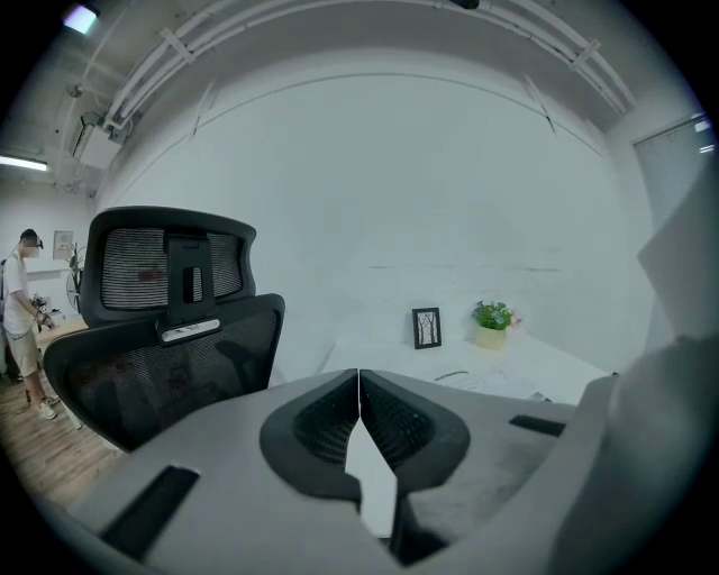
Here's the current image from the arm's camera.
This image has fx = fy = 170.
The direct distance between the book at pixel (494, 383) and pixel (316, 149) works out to 107.3 cm.
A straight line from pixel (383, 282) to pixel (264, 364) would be 49.6 cm long.
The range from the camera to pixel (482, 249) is 61.0 cm.
